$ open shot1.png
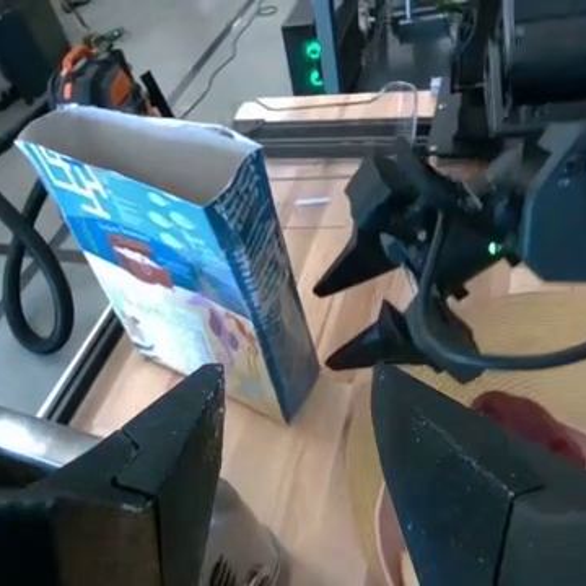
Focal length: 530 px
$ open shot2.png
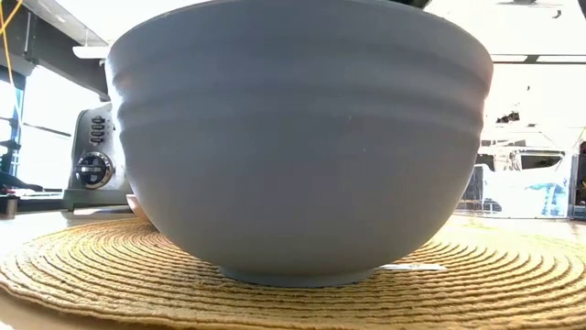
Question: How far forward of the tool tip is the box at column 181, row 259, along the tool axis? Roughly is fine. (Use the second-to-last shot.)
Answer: Looks like 27 centimeters.

